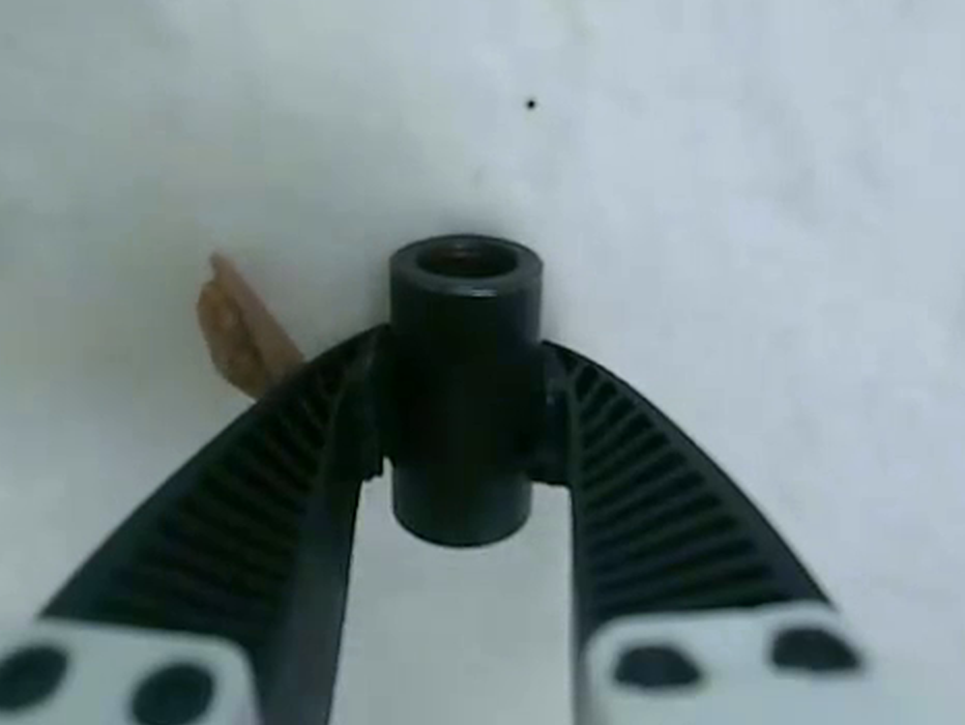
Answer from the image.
Question: The upright black sleeve — how wide is it in reality? Roughly is fine.
Answer: 18 mm

Question: What would a ruler say the upright black sleeve is, lengthwise? Roughly is fine.
Answer: 39 mm

Question: distance camera the upright black sleeve
Roughly is fine.
Answer: 106 mm

